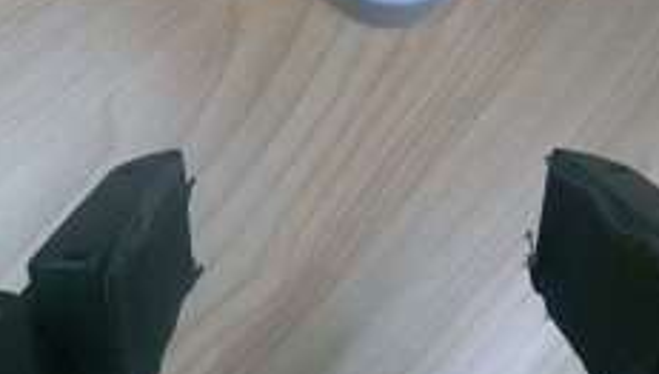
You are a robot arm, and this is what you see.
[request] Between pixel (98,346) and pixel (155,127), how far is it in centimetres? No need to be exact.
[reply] 11 cm
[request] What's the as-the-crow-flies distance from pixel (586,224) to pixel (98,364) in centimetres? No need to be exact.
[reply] 7 cm
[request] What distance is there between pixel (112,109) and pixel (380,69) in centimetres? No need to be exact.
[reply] 8 cm
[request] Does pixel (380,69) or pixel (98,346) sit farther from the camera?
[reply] Pixel (380,69)
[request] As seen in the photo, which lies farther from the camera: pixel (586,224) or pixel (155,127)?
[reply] Pixel (155,127)
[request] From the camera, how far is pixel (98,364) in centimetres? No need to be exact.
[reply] 7 cm
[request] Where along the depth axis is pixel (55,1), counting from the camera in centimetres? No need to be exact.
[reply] 19 cm
